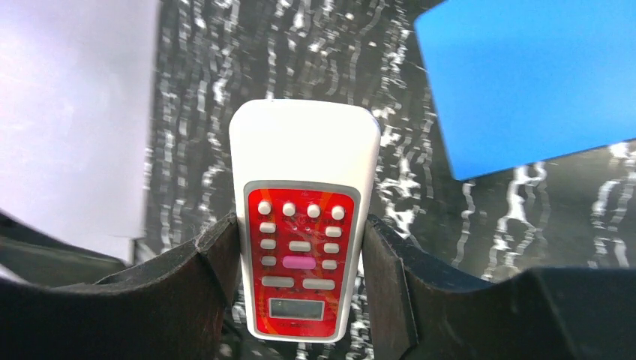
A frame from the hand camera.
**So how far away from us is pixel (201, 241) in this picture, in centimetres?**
It's about 10.6 cm away.

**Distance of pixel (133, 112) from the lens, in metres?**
0.692 m or so.

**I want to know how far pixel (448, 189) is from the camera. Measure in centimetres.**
Around 29.7 cm.

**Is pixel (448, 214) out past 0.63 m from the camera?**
Nope.

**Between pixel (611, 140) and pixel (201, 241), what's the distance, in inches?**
Roughly 10.6 in.

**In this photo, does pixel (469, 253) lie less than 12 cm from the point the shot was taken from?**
Nope.

